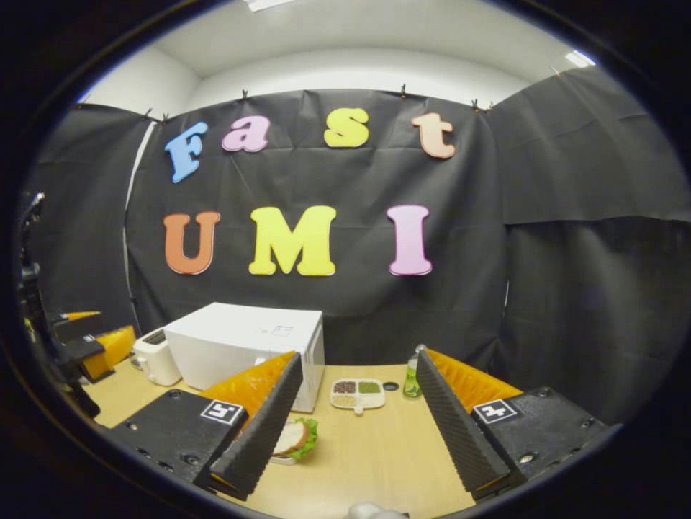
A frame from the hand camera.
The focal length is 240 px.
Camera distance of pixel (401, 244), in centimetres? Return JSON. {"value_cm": 88.3}
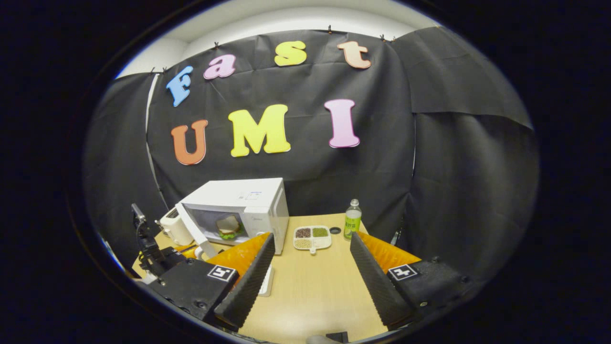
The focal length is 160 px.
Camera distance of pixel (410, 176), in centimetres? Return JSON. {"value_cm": 83.3}
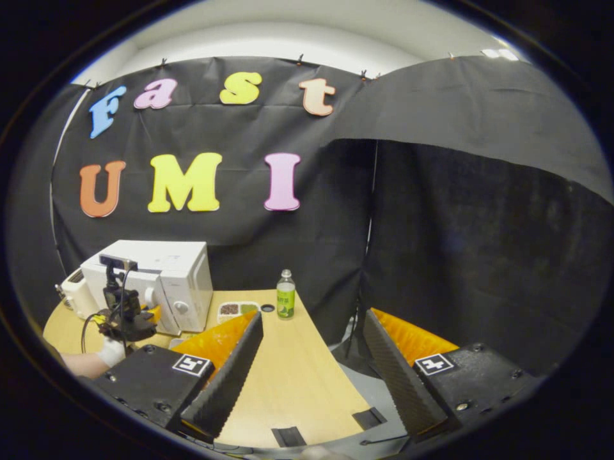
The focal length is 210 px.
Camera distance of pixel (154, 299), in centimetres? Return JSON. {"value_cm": 40.7}
